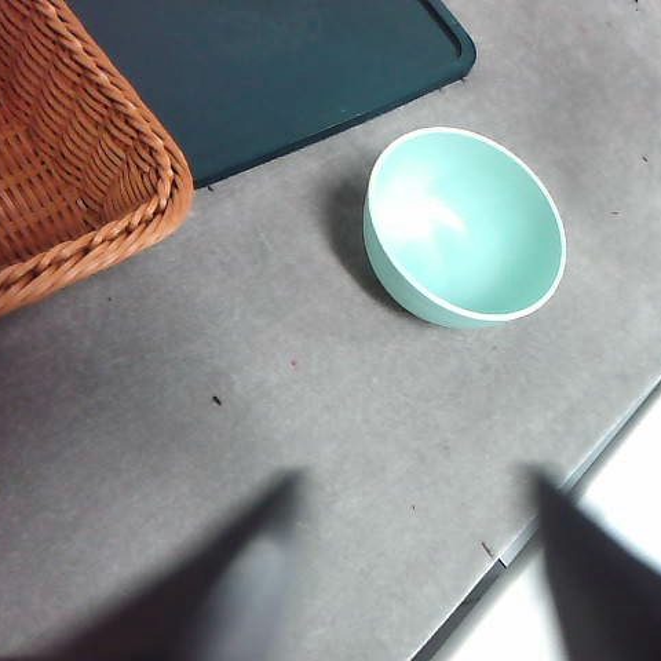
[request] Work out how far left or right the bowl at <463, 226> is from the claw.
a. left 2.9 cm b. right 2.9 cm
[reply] b
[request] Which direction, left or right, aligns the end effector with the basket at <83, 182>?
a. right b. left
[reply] b
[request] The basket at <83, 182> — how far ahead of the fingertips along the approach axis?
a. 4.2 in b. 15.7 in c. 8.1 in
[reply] c
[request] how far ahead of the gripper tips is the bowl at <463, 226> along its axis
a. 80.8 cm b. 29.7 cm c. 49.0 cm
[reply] b
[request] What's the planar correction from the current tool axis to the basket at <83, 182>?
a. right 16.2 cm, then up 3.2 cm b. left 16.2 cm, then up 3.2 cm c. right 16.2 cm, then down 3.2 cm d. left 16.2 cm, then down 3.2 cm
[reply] b
